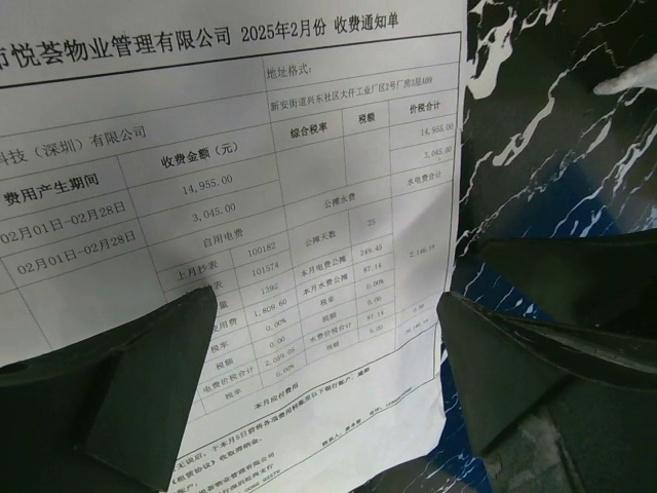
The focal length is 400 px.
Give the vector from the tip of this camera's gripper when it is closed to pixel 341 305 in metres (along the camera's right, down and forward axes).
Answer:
(0.007, 0.007, 0.041)

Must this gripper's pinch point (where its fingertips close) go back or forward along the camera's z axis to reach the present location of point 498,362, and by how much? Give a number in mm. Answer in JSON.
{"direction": "back", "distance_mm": 50}

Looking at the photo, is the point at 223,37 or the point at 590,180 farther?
the point at 590,180

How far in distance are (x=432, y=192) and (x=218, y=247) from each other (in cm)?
10.7

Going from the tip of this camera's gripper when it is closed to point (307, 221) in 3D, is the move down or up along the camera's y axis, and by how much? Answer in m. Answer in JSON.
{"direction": "up", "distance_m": 0.031}

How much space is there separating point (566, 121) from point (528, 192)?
4.5 centimetres

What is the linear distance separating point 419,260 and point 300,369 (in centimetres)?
8.1

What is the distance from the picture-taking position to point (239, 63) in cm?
12.6

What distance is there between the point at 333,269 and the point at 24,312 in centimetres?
11.2

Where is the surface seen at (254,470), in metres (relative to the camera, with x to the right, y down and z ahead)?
(-0.039, 0.112, 0.202)

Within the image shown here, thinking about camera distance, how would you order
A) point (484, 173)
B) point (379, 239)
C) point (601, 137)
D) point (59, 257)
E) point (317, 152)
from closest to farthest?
point (59, 257) < point (317, 152) < point (379, 239) < point (484, 173) < point (601, 137)

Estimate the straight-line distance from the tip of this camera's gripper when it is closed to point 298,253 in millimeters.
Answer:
27

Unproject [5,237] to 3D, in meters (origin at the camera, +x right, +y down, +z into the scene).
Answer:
(-0.090, -0.003, 0.110)

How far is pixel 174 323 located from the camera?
0.371ft

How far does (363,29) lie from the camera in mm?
144

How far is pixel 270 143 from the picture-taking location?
141mm

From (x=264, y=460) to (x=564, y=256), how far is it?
7.44 inches

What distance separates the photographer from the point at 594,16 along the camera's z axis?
210mm

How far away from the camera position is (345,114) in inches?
6.01

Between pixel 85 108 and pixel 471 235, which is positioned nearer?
pixel 85 108

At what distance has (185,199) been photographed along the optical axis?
0.436ft

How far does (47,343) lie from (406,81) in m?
0.160

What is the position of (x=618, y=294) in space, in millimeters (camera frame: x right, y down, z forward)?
(150, 23, 206)

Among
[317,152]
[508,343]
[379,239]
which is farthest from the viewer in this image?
[379,239]

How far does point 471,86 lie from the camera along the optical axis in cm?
18.2

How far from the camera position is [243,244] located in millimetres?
151
